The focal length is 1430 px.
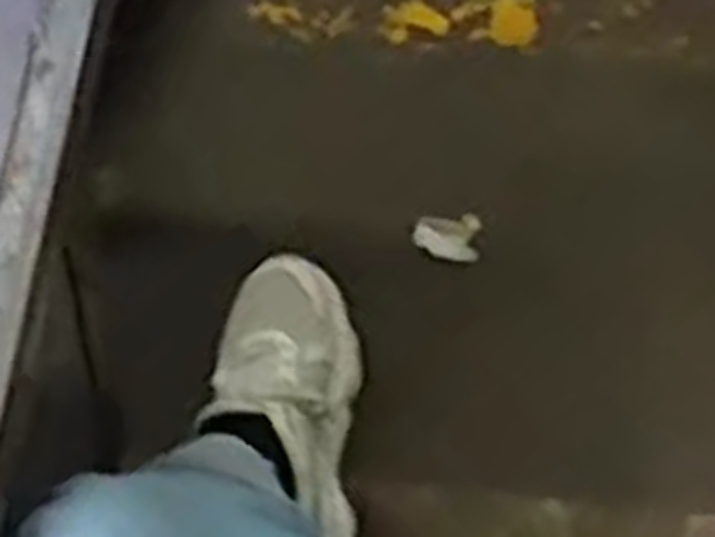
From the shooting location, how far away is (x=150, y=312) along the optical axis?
1.202 m

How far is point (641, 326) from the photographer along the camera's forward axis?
1205 millimetres

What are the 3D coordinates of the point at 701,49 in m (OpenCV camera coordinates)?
(0.300, -0.192, 1.310)

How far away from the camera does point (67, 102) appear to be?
50.3 centimetres

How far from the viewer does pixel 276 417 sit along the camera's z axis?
87.6cm

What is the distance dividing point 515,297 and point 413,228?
0.103 m

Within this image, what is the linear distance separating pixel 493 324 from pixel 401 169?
152 millimetres

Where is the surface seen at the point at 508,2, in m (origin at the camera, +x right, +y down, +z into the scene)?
(0.132, -0.234, 1.301)

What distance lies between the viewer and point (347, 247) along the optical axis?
48.57 inches

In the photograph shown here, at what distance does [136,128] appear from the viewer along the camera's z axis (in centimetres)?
117.9

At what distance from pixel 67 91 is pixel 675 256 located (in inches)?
30.32

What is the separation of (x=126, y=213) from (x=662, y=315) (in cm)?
45.0

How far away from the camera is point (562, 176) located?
46.64 inches

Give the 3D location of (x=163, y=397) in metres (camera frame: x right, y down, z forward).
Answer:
(-0.166, 0.110, 1.213)

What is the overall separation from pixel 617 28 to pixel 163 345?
492 millimetres

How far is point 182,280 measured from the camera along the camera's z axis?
3.998ft

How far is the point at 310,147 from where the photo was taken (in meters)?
1.215
